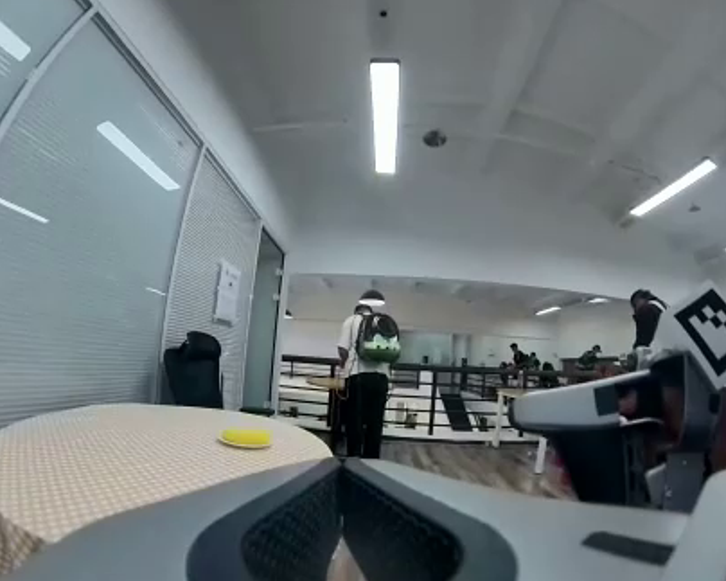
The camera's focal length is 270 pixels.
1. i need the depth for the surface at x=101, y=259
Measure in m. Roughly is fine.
0.87 m
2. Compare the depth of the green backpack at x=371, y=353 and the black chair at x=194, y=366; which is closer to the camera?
the black chair
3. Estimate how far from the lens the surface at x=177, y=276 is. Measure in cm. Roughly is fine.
140 cm
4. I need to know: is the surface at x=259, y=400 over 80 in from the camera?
yes
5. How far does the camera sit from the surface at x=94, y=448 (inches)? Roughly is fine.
16 in
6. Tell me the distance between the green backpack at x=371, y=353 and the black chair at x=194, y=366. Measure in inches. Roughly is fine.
48 in
